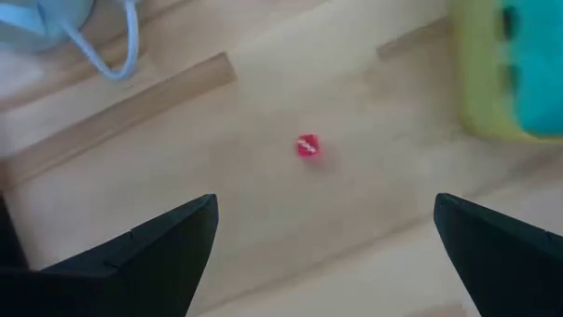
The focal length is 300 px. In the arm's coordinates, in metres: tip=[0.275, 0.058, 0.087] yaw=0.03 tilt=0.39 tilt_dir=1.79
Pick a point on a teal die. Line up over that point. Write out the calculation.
Teal die: pixel (551, 57)
Going straight down, the gripper lands at: (327, 183)
Offset right in the picture ≈ 0.091 m
Offset up in the picture ≈ 0.057 m
Picture right, in the arm's axes = (cos(yaw), sin(yaw)) = (cos(0.03), sin(0.03)) = (1.000, 0.030)
Picture up, in the arm's axes = (-sin(yaw), cos(yaw)) = (-0.030, 1.000)
Move = offset right * picture right + offset up * picture up = 0.091 * (1.000, 0.030) + 0.057 * (-0.030, 1.000) = (0.089, 0.060) m
New position = tip + move = (0.275, 0.058) + (0.089, 0.060) = (0.364, 0.118) m
Distance to move = sqrt(0.089^2 + 0.060^2) = 0.107 m
Lined up to begin with (within 0.02 m)? 0.107 >= 0.02, so no
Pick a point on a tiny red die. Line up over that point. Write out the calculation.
Tiny red die: pixel (308, 148)
Going straight down, the gripper lands at: (327, 183)
Offset right in the picture ≈ -0.013 m
Offset up in the picture ≈ 0.023 m
Picture right, in the arm's axes = (cos(yaw), sin(yaw)) = (cos(0.03), sin(0.03)) = (1.000, 0.030)
Picture up, in the arm's axes = (-sin(yaw), cos(yaw)) = (-0.030, 1.000)
Move = offset right * picture right + offset up * picture up = -0.013 * (1.000, 0.030) + 0.023 * (-0.030, 1.000) = (-0.014, 0.023) m
New position = tip + move = (0.275, 0.058) + (-0.014, 0.023) = (0.261, 0.081) m
Distance to move = sqrt((-0.014)^2 + 0.023^2) = 0.027 m
Lined up to begin with (within 0.02 m)? 0.027 >= 0.02, so no
